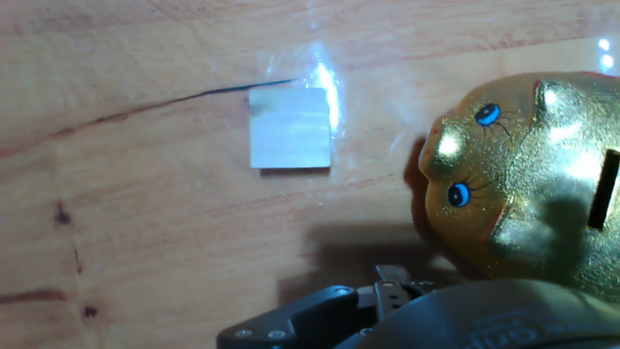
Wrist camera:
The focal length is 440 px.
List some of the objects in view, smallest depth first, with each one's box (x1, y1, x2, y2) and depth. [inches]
gold piggy bank: [419, 73, 620, 302], 8.3 in
white square block: [249, 88, 331, 169], 10.6 in

